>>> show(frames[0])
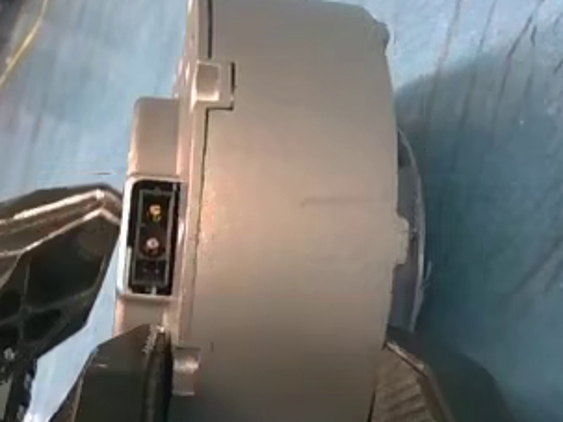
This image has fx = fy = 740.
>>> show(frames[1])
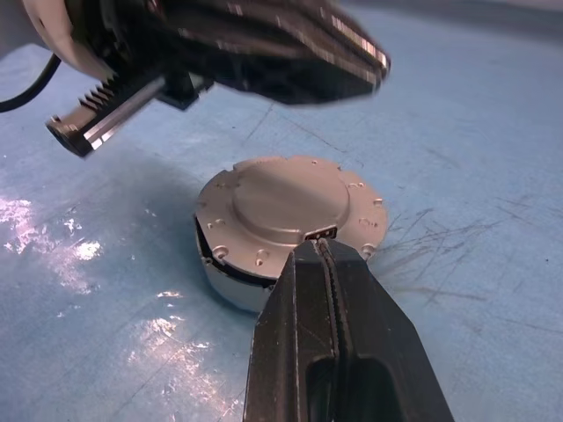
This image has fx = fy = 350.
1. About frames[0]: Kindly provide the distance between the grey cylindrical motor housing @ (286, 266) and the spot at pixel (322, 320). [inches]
0.3 in
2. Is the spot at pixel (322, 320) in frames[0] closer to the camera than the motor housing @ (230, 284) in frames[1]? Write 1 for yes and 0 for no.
1
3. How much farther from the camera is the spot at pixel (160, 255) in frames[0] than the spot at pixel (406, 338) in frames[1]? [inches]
1.2 in
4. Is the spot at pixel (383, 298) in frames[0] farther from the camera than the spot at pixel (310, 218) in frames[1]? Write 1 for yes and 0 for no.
0
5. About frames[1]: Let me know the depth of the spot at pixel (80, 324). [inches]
7.4 in
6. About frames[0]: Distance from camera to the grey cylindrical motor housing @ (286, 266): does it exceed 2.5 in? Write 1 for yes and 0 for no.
1
